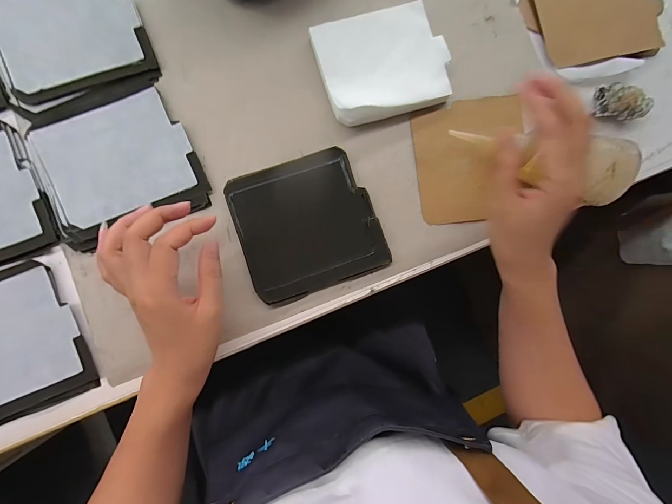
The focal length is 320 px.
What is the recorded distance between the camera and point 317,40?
0.329 metres

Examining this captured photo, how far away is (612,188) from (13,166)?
57.7 cm

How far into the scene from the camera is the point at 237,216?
32.7 centimetres

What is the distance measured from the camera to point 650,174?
36.2 centimetres

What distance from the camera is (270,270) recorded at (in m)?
0.329

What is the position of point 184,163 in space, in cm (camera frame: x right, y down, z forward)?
(-15.2, -9.0, 32.8)

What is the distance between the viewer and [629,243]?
44.1 cm

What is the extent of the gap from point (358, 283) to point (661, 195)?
1.338 feet

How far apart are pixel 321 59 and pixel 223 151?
0.138m

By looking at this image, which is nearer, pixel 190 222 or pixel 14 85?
pixel 190 222

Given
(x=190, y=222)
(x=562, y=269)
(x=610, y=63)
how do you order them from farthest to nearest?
1. (x=562, y=269)
2. (x=610, y=63)
3. (x=190, y=222)

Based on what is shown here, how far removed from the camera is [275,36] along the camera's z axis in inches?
13.62

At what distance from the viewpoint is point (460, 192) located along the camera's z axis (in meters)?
0.333

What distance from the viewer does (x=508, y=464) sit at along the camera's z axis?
0.819ft

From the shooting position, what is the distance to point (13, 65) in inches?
12.70

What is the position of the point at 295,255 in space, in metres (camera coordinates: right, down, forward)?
(-0.041, 0.003, 0.332)

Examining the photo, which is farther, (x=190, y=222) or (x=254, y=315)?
(x=254, y=315)

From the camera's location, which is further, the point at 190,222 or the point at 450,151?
the point at 450,151

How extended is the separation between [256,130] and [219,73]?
70 millimetres

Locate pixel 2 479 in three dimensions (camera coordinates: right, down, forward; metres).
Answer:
(-0.585, 0.398, 0.593)

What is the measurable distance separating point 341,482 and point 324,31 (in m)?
0.415

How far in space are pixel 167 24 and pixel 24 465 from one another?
2.622 feet

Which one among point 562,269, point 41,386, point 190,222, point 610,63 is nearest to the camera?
point 190,222
